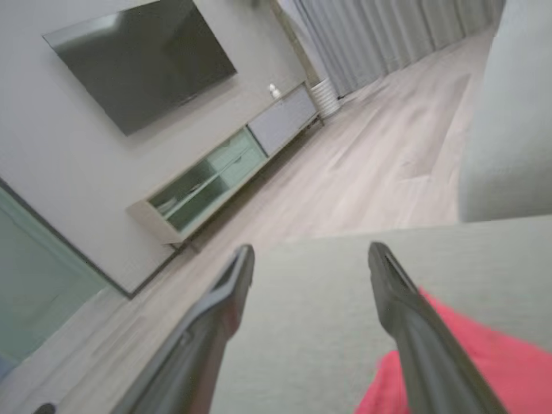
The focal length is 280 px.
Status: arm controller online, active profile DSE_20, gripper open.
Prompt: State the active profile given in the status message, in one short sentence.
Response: The active profile is DSE_20.

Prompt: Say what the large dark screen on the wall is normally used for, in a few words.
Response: Watching shows and films

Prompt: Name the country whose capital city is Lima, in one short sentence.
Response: Lima is the capital of Peru.

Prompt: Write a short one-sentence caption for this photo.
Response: A robot gripper reaches toward a red cloth in a living room.

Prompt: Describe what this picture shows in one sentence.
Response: A tilted view of a living room shows a wall-mounted TV above a low cabinet, a pale wood-look floor and grey curtains, with two dark gripper fingers over a light grey surface and a bright red cloth in front.

Prompt: How much distance separates the camera from the red cloth at [513, 368]? Answer in feet. Tell me briefly.
Response: Looks like 0.5 feet.

